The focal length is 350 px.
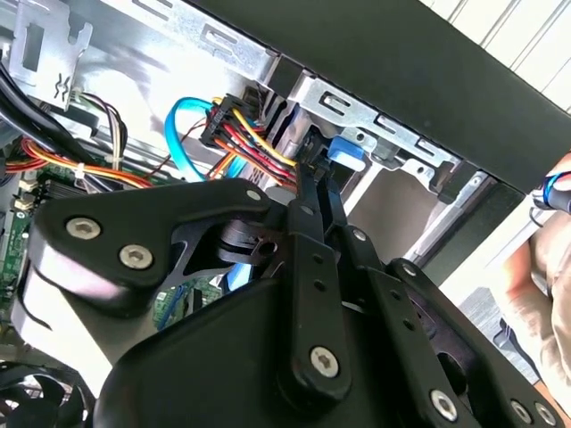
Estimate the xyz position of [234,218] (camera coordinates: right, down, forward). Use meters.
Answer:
(-0.015, 0.002, 0.104)

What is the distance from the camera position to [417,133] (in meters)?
0.143

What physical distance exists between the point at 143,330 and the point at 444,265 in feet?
0.515

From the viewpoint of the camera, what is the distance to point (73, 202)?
0.242 feet

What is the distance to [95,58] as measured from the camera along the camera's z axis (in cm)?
26.5

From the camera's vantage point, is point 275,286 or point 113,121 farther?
point 113,121

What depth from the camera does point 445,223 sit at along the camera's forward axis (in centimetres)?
17.3

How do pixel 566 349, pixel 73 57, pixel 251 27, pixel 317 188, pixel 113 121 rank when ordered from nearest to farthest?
pixel 251 27, pixel 317 188, pixel 73 57, pixel 113 121, pixel 566 349

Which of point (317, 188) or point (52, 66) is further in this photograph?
point (52, 66)

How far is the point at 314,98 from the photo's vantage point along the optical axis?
0.132 metres

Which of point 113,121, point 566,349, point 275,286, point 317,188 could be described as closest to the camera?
point 275,286

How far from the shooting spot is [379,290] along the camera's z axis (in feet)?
0.304

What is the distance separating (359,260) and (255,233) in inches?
1.33

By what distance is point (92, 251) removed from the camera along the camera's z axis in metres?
0.067

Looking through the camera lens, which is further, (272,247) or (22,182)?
(22,182)

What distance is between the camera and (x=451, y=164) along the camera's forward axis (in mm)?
157

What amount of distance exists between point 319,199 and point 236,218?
0.053 m

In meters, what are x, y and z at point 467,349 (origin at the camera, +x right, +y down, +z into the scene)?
(0.048, 0.036, 0.092)

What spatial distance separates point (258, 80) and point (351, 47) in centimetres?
3.4

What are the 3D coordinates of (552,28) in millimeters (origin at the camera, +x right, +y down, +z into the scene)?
(227, -156, 296)

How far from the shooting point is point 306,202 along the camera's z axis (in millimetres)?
131

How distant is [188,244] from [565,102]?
1.299 feet

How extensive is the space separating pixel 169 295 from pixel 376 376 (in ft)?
1.125
